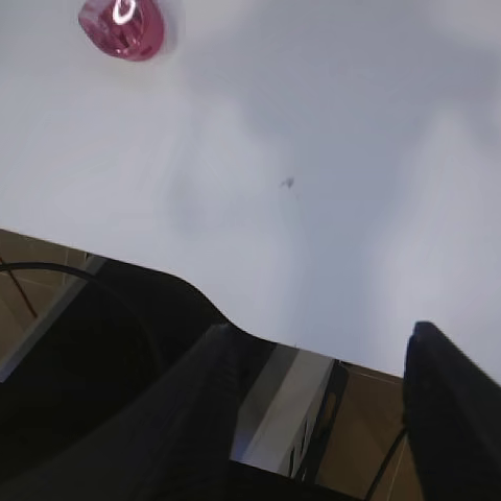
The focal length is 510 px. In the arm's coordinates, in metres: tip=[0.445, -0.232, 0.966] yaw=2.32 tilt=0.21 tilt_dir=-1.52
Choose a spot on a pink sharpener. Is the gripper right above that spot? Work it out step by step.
Pink sharpener: pixel (124, 25)
Where the gripper would land: (361, 189)
Gap right in the image ≈ -0.125 m
Gap up in the image ≈ 0.084 m
Image right, in the arm's axes = (cos(yaw), sin(yaw)) = (cos(2.32), sin(2.32)) = (-0.681, 0.732)
Image up, in the arm's axes = (-sin(yaw), cos(yaw)) = (-0.732, -0.681)
Move = gap right * image right + gap up * image up = -0.125 * (-0.681, 0.732) + 0.084 * (-0.732, -0.681) = (0.024, -0.149) m
Goal = tip + move = (0.445, -0.232) + (0.024, -0.149) = (0.469, -0.381) m
Distance to move = sqrt(0.024^2 + (-0.149)^2) = 0.151 m
Lined up (within 0.02 m)? 0.151 >= 0.02, so no
